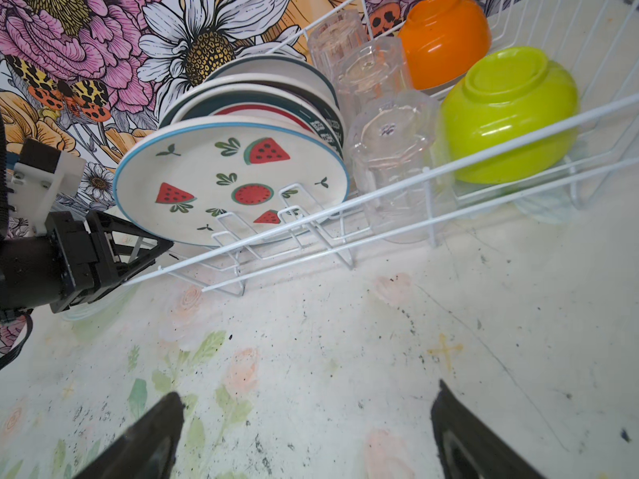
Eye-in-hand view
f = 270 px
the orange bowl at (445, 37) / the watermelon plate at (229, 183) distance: 11.2 inches.
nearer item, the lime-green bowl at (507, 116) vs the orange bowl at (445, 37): The lime-green bowl.
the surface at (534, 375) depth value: 7.3 inches.
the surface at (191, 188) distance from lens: 9.4 inches.
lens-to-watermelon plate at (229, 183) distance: 9.6 inches.
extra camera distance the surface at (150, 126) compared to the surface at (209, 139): 14.2 inches.
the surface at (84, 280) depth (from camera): 8.4 inches.
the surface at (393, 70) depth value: 9.7 inches.
